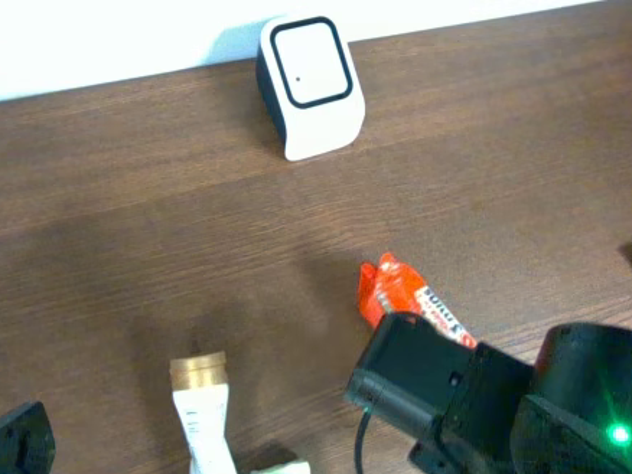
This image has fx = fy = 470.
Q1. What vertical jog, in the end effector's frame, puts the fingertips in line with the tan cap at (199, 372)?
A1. down: 0.18 m

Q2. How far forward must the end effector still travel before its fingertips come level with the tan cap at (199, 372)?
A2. 0.24 m

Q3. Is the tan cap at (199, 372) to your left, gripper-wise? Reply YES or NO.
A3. YES

